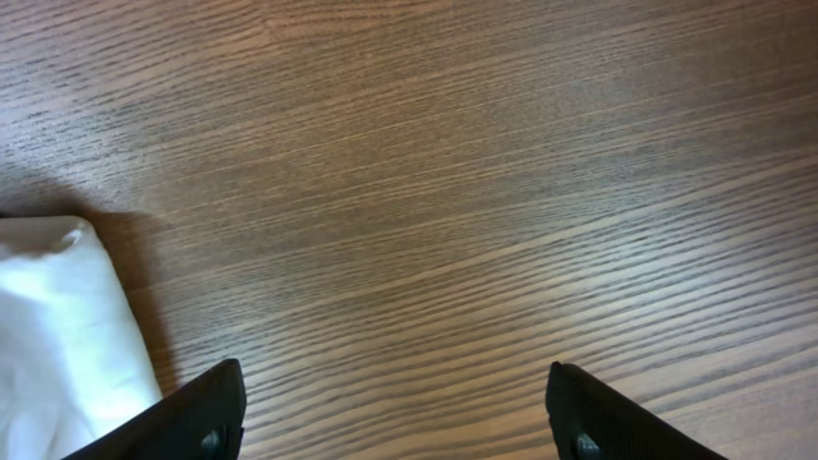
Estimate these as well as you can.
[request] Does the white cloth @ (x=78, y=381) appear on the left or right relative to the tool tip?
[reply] left
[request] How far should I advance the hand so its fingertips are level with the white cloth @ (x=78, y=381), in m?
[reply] 0.070 m
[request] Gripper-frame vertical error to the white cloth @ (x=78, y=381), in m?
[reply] 0.072 m down
